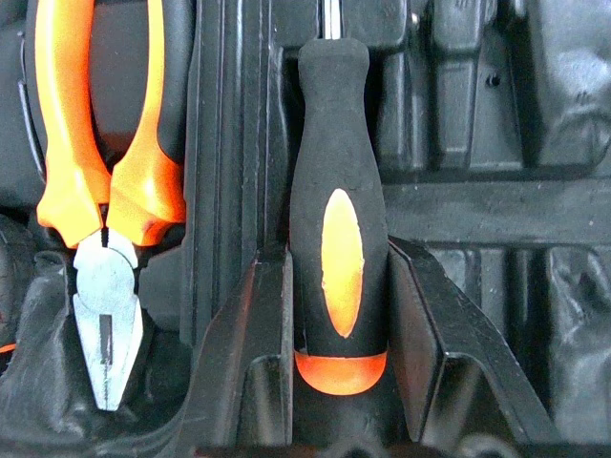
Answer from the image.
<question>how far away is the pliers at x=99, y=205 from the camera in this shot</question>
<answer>10.5 cm</answer>
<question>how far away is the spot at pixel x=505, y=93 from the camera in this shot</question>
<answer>9.3 cm</answer>
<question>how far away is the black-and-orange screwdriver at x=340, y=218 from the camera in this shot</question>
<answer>7.8 cm</answer>
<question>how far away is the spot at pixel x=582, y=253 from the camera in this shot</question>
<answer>9.0 cm</answer>
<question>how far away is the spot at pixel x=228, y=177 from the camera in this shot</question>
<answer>9.6 cm</answer>
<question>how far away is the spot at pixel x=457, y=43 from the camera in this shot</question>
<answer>9.2 cm</answer>
